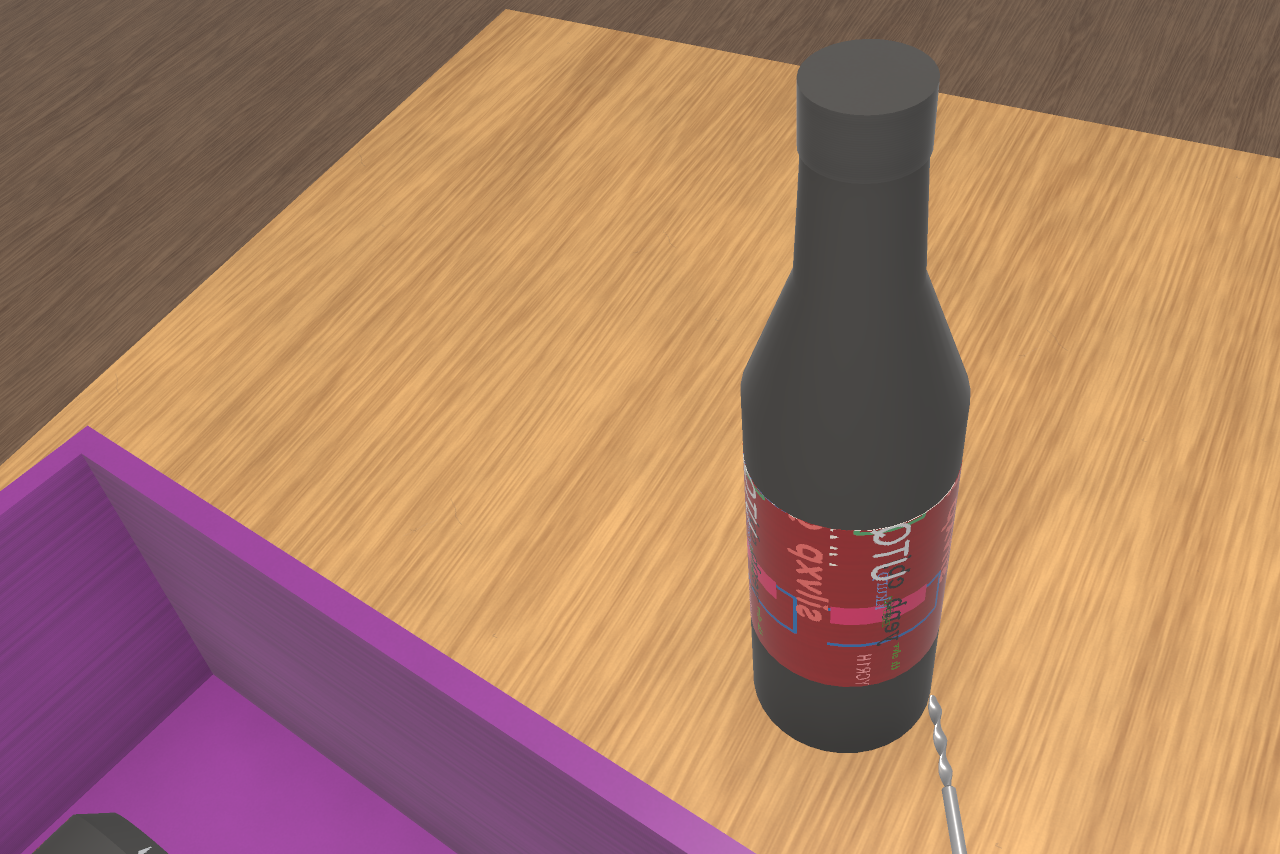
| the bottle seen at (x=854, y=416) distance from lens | 31.2 cm |
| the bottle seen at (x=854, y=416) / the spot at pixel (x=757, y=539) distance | 6.6 cm |
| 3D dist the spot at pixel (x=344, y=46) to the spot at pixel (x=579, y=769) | 249.3 cm |
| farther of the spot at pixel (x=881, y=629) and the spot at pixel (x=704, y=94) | the spot at pixel (x=704, y=94) |
